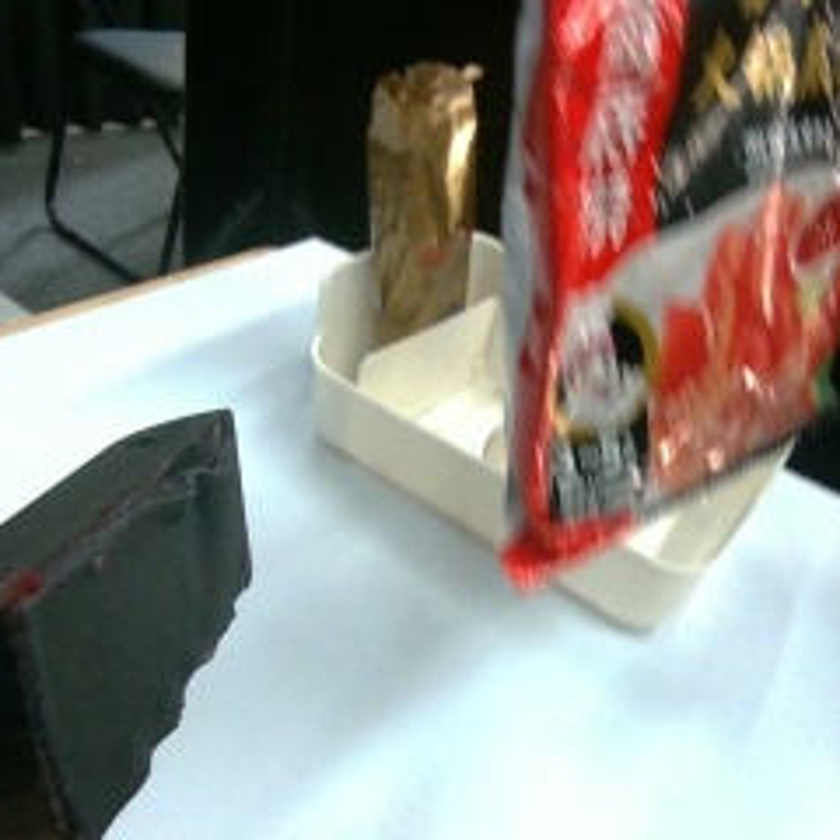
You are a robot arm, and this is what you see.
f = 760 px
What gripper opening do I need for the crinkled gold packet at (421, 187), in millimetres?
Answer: 54
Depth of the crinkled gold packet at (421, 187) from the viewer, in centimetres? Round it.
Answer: 37
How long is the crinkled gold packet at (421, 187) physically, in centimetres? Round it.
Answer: 13
